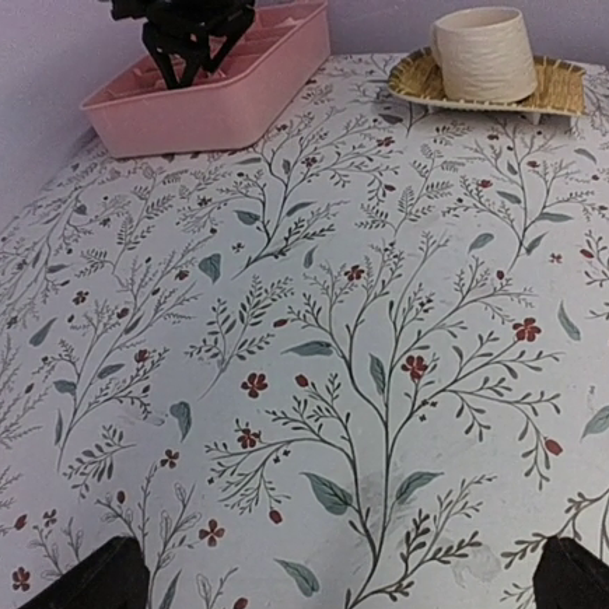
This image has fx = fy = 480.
in-plane offset from the tool axis to the pink box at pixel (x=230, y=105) = left 11.0 centimetres / up 10.2 centimetres
the pink box depth along approach from the jaw tips = 41.6 centimetres
